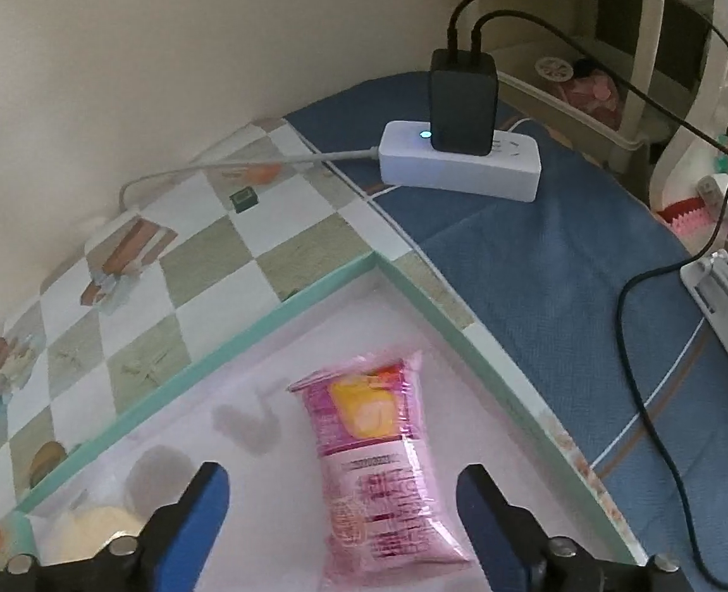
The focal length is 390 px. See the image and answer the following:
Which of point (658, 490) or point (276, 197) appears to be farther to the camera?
point (276, 197)

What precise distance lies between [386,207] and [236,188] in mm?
128

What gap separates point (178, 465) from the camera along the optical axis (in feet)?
0.60

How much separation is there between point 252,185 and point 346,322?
0.16 metres

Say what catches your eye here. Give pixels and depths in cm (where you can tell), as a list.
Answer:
- pink packet (376, 463): 13.9 cm
- mint-rimmed white tray (231, 336)

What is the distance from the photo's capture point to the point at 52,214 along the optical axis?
0.28 meters

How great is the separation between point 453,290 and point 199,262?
17.9cm

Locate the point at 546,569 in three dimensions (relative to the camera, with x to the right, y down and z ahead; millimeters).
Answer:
(39, 53, 58)

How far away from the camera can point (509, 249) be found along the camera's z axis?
0.778 feet

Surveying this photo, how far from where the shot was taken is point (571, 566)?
5.6 cm

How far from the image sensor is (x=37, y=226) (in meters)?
0.27

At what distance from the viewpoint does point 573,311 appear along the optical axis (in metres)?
0.21

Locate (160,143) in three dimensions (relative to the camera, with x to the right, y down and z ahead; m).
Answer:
(-0.186, -0.153, 0.314)

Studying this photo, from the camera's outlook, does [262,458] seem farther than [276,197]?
No

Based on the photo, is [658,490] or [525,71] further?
[525,71]

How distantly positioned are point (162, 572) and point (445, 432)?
14.7cm

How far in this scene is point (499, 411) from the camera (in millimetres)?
171

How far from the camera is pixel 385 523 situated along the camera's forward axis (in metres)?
0.13
